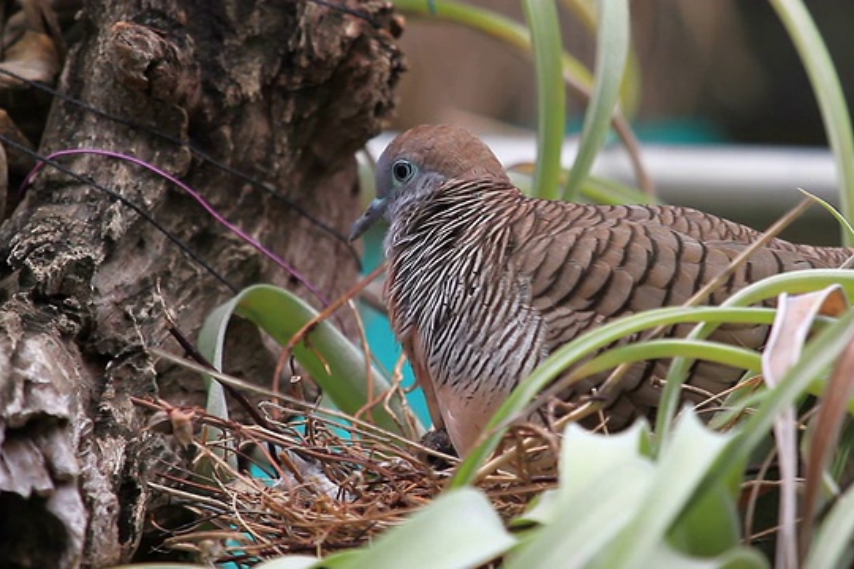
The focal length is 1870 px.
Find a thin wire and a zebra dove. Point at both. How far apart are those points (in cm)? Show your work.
Thin wire: at (198, 199), depth ~ 64.8 cm
Zebra dove: at (536, 274), depth ~ 59.9 cm
Gap across the image ~ 11.9 cm
Depth gap = 64.8 - 59.9 = 4.9 cm
Total distance = sqrt(gap across the image**2 + depth gap**2) = sqrt(11.9**2 + 4.9**2) = 12.9 cm
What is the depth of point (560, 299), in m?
0.590
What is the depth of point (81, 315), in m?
0.569
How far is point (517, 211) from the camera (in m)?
0.627
